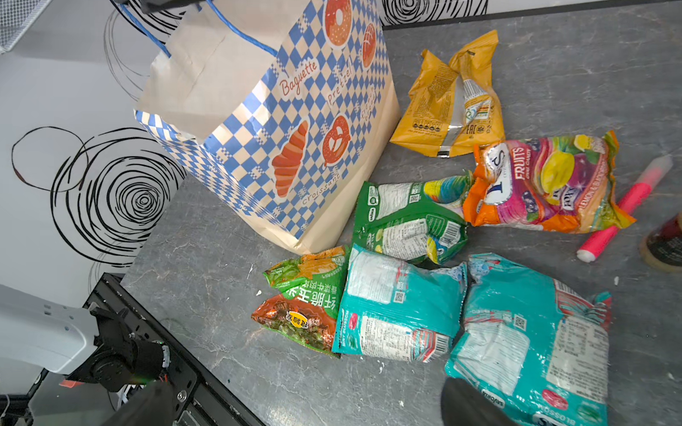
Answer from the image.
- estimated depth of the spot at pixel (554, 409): 26.9 centimetres
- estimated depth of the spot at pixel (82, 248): 57.2 centimetres
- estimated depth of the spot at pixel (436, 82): 47.8 centimetres
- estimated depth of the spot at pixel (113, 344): 35.3 centimetres
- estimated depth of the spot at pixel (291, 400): 36.6 centimetres
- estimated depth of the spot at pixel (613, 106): 41.1 centimetres
